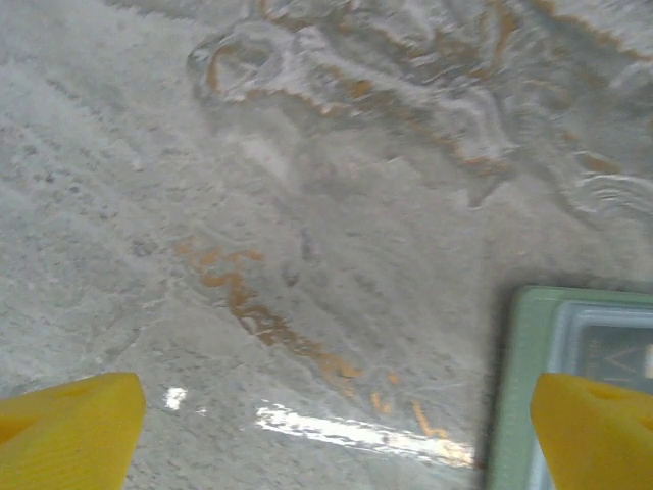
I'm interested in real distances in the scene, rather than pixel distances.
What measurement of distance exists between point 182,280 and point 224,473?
0.218 feet

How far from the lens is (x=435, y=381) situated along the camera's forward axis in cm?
13.3

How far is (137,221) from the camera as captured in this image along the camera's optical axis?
0.126 meters

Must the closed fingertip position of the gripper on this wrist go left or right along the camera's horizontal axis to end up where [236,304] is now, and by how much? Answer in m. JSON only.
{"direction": "left", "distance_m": 0.032}

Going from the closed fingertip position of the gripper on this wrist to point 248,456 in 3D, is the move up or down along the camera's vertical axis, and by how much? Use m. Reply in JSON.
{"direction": "down", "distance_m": 0.036}

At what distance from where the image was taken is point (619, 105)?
0.127 metres

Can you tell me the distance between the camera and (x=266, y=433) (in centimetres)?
13.3

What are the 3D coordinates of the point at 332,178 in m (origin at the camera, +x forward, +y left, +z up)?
(0.127, 0.000, 0.021)

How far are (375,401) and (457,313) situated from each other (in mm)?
40

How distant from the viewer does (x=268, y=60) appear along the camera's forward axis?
12.3 centimetres

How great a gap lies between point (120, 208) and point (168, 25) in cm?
5.9

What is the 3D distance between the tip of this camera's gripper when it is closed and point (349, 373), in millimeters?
40

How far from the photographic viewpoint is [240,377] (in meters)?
0.131

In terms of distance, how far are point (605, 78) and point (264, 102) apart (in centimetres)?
10.9

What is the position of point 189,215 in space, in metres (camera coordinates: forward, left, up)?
(0.126, 0.045, 0.009)

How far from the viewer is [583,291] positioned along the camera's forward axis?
12.7 cm

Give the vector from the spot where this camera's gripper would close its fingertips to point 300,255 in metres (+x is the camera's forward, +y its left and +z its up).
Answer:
(0.035, 0.011, 0.032)

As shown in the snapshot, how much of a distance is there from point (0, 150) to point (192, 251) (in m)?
0.067

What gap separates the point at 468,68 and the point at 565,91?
3.2 cm

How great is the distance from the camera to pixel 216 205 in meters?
0.126

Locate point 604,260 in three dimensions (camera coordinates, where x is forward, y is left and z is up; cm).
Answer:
(13.1, -9.0, -0.5)

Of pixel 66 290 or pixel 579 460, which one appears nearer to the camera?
pixel 579 460

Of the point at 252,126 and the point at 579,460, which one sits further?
the point at 252,126

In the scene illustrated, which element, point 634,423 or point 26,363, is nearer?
point 634,423

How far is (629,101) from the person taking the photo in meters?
0.127
